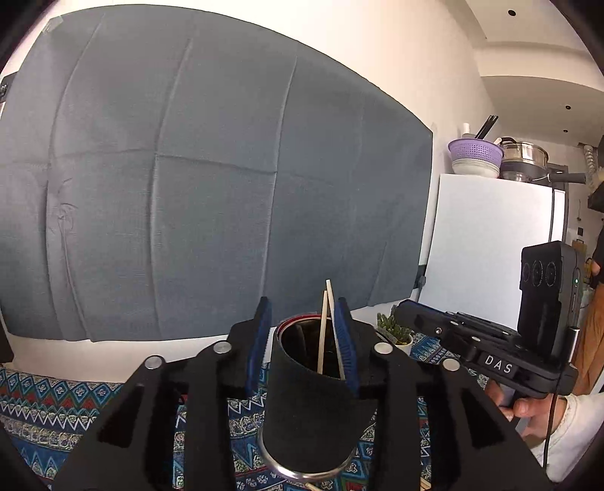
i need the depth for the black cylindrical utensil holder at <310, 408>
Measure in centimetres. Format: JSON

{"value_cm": 13.9}

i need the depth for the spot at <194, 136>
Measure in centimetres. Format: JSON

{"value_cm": 30.3}

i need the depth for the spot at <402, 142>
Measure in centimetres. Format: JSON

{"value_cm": 58.5}

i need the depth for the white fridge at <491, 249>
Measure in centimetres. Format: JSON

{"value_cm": 59.5}

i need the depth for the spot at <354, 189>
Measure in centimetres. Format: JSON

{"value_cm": 50.9}

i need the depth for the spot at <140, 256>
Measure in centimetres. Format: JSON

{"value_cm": 29.5}

